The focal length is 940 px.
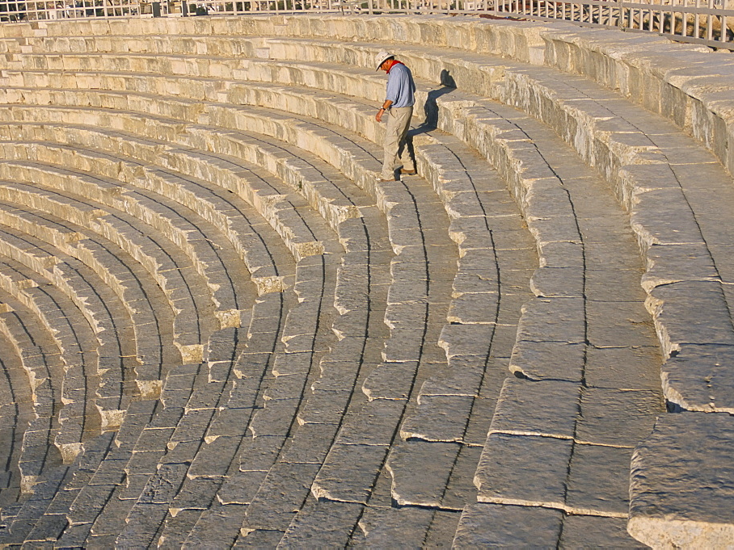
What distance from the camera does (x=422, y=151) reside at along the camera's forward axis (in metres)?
9.41

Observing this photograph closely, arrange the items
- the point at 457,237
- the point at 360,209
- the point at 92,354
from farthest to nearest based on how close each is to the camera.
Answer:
the point at 92,354 > the point at 360,209 > the point at 457,237

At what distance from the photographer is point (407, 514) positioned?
12.4 ft

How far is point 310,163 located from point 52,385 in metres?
4.01

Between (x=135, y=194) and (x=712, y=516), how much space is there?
12.1 metres

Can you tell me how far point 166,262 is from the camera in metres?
11.5

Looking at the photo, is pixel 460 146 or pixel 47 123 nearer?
pixel 460 146

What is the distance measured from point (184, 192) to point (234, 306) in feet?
12.8

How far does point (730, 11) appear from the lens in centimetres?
775

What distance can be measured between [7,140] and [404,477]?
53.3ft

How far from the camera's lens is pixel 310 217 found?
10076 millimetres

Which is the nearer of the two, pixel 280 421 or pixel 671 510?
pixel 671 510

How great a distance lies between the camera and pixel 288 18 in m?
16.3

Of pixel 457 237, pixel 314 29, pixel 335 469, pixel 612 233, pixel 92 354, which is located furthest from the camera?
pixel 314 29

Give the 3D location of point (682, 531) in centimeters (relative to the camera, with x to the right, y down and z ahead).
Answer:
(94, 76, 278)

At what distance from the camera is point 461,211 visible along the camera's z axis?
24.3ft

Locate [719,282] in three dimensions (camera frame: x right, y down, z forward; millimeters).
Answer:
(1654, 34, 4412)

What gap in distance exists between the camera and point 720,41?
8230mm

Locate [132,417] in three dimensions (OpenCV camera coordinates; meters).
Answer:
(-2.14, 1.30, 8.53)

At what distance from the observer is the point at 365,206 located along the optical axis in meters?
9.34

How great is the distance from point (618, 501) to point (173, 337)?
7.25 meters

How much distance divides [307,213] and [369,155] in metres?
0.97

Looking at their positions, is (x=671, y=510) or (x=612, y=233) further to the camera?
(x=612, y=233)
